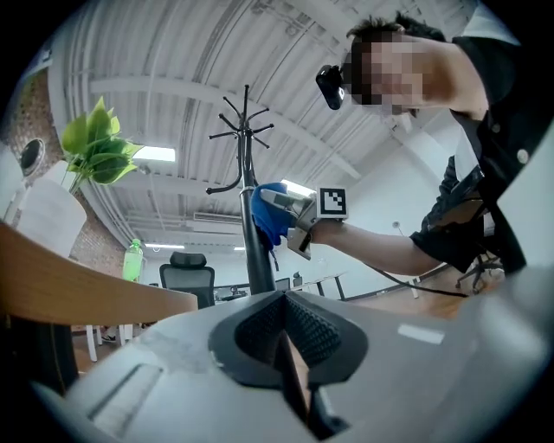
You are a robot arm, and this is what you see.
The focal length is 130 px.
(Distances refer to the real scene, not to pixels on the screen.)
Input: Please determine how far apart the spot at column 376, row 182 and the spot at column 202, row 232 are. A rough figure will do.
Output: around 15 ft
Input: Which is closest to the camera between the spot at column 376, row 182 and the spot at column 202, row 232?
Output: the spot at column 376, row 182
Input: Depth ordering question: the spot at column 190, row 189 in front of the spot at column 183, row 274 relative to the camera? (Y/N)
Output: N
